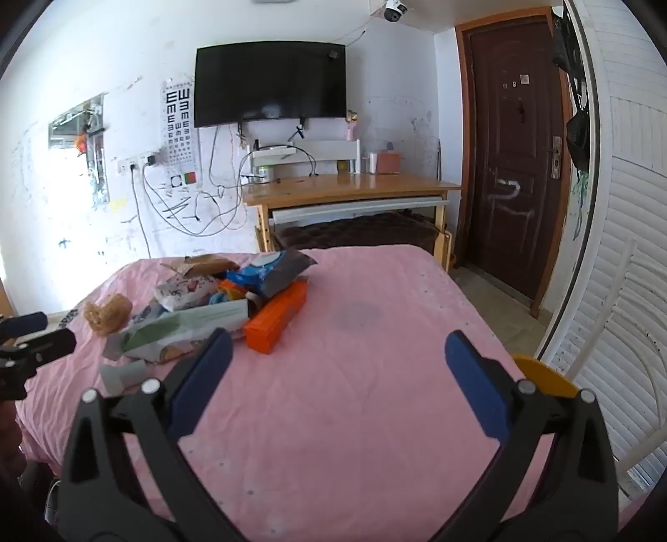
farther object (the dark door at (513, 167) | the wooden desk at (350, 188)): The dark door
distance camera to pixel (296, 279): 0.3 metres
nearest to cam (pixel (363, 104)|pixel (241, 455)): Pixel (241, 455)
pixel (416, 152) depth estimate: 1.9 metres
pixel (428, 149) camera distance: 1.9 metres
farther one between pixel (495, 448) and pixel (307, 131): Pixel (307, 131)
